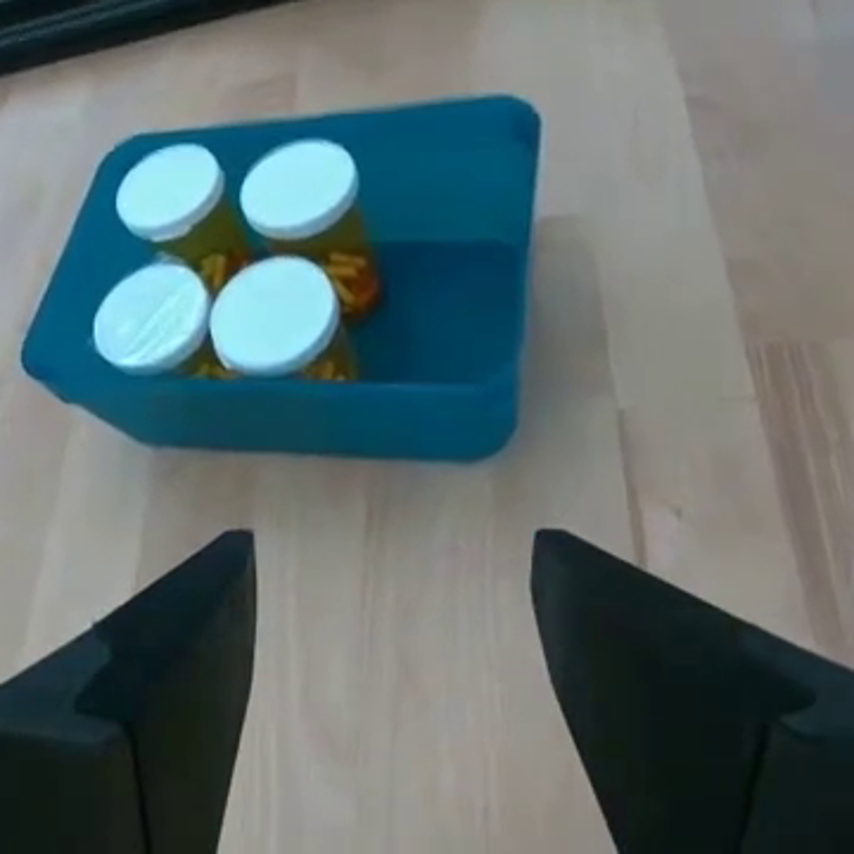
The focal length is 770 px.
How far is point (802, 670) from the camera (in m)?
0.07
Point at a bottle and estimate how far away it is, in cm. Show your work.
Pixel: (300, 193)
Edges: (267, 241), (364, 221)
Apparent size = √((364 - 267)² + (241 - 221)²) = 99 px
Real size ≈ 3.8 cm
Distance from the camera = focal length · real size / apparent size = 770 · 3.8 / 99 = 29.6 cm
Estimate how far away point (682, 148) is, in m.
0.33
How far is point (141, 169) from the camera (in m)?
0.31
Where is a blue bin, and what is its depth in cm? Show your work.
Pixel: (447, 153)
Edges: (62, 258), (524, 282)
Apparent size = √((524 - 62)² + (282 - 258)²) = 463 px
Real size ≈ 18.7 cm
Distance from the camera = focal length · real size / apparent size = 770 · 18.7 / 463 = 31.1 cm
